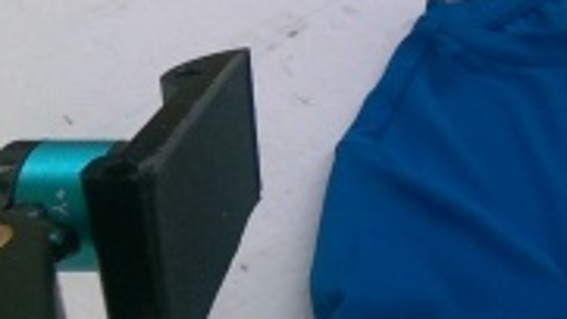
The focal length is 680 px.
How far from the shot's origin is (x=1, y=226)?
0.252 ft

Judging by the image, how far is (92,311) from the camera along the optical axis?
0.679 ft

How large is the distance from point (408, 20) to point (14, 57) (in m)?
0.162

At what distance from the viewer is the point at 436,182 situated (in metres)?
0.230

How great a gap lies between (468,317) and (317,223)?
0.187ft

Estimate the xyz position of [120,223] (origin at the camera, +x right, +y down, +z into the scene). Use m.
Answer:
(-0.017, 0.007, 0.079)

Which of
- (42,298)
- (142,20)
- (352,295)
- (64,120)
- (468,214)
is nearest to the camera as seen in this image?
(42,298)

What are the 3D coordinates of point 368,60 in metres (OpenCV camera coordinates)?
(0.036, -0.041, 0.284)

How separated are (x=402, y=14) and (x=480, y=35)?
4.2cm

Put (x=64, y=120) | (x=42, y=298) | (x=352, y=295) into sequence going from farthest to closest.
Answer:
1. (x=64, y=120)
2. (x=352, y=295)
3. (x=42, y=298)

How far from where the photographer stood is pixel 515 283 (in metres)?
0.208

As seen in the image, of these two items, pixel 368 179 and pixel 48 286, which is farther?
pixel 368 179

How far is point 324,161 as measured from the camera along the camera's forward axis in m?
0.246

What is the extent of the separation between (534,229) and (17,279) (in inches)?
7.47

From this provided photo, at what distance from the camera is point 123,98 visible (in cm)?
26.5

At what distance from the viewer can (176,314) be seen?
0.084 meters

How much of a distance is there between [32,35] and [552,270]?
0.710 ft

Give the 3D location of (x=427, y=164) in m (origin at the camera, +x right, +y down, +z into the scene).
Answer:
(0.052, 0.002, 0.241)

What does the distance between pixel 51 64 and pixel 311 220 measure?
0.401ft

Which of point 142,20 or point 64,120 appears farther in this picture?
point 142,20

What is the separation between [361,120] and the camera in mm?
254

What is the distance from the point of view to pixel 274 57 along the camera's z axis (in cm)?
28.3

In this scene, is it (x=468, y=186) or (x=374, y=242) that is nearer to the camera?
(x=374, y=242)
